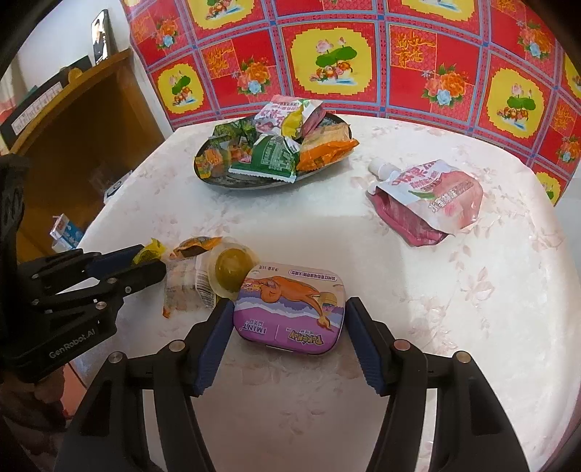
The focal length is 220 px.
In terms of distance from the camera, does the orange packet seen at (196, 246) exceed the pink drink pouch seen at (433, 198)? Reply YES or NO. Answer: YES
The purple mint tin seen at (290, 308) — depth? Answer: roughly 11.3 cm
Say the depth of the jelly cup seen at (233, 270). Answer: roughly 14.0 cm
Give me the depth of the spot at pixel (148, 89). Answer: roughly 32.9 cm
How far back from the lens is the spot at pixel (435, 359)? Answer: roughly 6.6 cm
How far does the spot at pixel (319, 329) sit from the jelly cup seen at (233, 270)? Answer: roughly 6.7 cm
